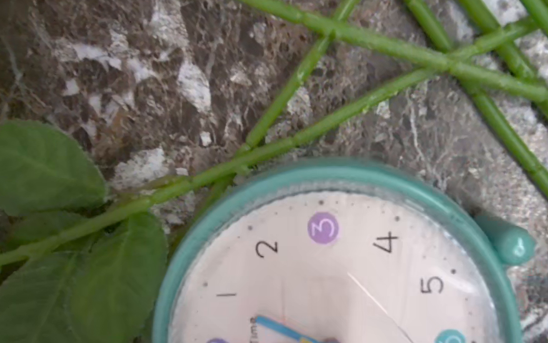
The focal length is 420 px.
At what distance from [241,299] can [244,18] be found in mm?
96

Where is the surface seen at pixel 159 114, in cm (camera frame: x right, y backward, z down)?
(-4.5, -17.4, -2.0)

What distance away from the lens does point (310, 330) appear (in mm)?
129

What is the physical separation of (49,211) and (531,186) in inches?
7.15

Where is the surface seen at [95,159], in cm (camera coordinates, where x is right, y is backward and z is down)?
(-7.2, -18.2, -0.3)

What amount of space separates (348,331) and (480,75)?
89mm

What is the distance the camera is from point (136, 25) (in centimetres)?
17.0

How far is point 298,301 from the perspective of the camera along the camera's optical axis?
129mm

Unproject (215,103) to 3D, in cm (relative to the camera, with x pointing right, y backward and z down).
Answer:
(-2.2, -16.9, -2.4)

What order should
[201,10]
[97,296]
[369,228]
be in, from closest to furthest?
[369,228] → [97,296] → [201,10]

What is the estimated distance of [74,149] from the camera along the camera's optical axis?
0.500 ft

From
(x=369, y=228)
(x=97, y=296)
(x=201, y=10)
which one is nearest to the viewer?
(x=369, y=228)

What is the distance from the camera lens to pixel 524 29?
13.7cm

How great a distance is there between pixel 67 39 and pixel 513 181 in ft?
0.59

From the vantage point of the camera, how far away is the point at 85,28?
174mm

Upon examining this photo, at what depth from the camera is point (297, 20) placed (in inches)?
5.54

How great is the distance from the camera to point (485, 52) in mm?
141

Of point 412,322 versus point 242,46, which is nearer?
point 412,322

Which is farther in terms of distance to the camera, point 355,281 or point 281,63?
point 281,63

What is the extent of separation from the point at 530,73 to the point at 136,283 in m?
0.15

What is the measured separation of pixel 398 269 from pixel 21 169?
13.1cm

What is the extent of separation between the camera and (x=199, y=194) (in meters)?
0.18

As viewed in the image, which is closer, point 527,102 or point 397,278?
point 397,278
